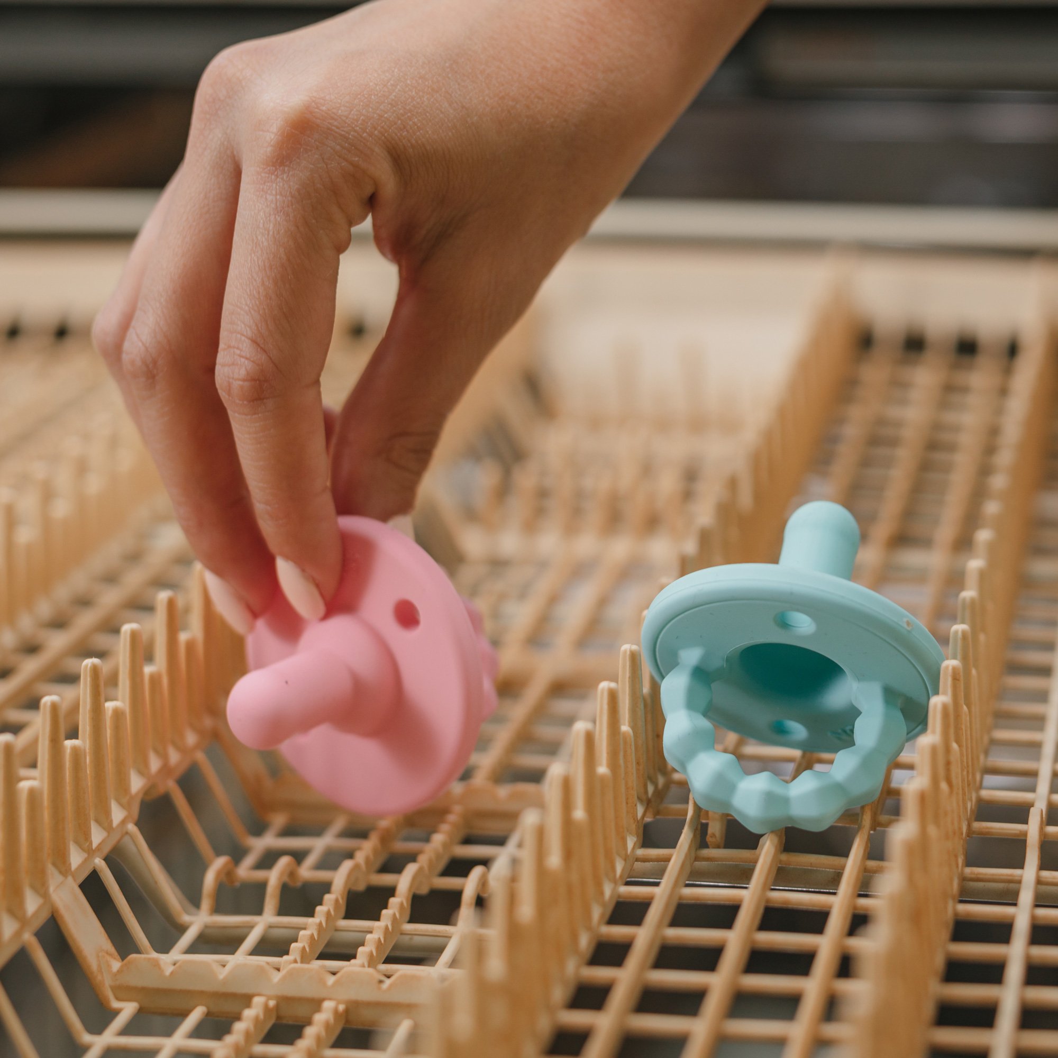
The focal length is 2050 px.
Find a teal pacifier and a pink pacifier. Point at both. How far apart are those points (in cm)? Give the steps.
Teal pacifier: at (789, 674), depth ≈ 30.9 cm
Pink pacifier: at (371, 678), depth ≈ 31.7 cm
Offset across the image ≈ 6.4 cm
Depth offset = 31.7 − 30.9 = 0.8 cm
Distance = √(offset across the image² + depth offset²) = √(6.4² + 0.8²) = 6.4 cm
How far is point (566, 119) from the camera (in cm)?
33.5
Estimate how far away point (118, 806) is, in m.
0.313
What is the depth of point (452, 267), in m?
0.332
